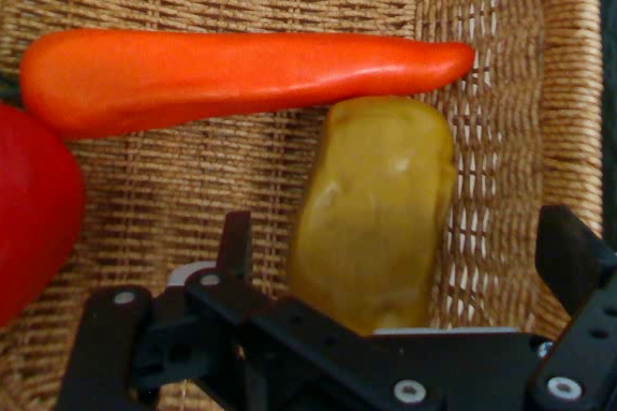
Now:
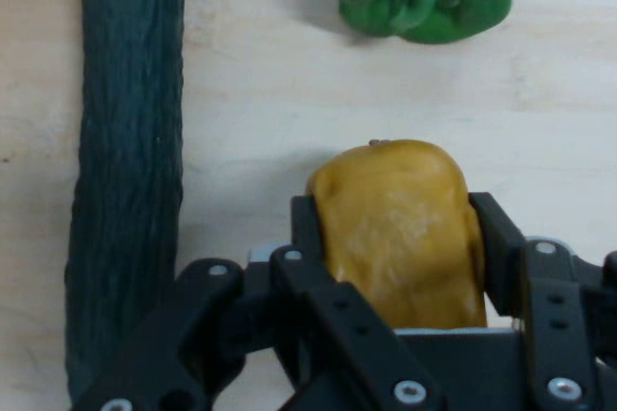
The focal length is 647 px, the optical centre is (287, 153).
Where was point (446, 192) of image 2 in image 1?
moved
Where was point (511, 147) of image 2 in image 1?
out of view
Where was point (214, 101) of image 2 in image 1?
out of view
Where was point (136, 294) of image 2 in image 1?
out of view
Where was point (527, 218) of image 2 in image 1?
out of view
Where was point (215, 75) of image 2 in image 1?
out of view
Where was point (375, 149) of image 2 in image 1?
moved
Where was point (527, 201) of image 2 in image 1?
out of view
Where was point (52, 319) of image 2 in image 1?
out of view
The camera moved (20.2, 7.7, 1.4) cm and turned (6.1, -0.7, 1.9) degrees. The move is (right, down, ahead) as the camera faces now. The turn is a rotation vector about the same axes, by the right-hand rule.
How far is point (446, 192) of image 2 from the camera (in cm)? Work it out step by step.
Same point in image 1: it moved, so can't triangulate
Depth: about 17.6 cm
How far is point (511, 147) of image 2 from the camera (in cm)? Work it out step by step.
Same point in image 1: out of view, so can't triangulate
Depth: about 25.8 cm
